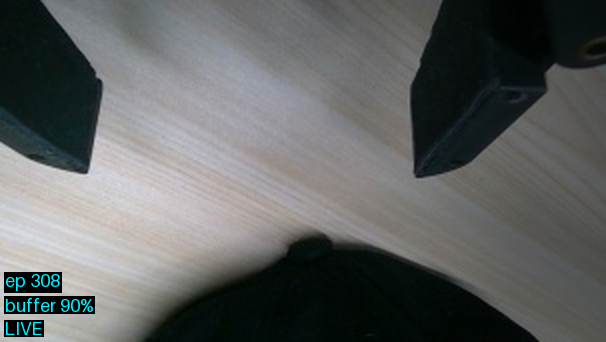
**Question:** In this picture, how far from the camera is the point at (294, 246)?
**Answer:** About 158 mm

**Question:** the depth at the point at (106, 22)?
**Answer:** About 110 mm

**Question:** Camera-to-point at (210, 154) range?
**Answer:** About 134 mm

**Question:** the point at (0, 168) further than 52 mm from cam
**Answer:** Yes

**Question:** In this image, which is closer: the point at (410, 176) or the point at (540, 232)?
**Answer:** The point at (410, 176)

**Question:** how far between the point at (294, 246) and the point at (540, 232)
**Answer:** About 97 mm

